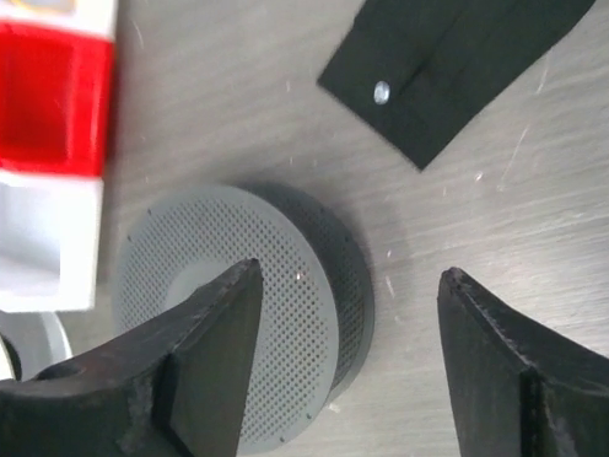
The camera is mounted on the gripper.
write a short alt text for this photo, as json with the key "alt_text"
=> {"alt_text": "a round grey mesh-covered object on a wooden surface between two dark gripper fingers, with bins at the left and a dark flat item at the top right"}
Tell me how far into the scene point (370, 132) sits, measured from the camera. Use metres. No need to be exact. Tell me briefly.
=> Roughly 0.39m from the viewpoint.
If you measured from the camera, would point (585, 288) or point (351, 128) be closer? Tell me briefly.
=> Point (585, 288) is the nearer one.
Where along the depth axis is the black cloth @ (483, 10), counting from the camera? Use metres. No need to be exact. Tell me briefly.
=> I'd say 0.34m.
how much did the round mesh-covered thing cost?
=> can't tell from the photo
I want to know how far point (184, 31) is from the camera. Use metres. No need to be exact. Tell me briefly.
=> 0.46m, roughly.
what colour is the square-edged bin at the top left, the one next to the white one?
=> bright red
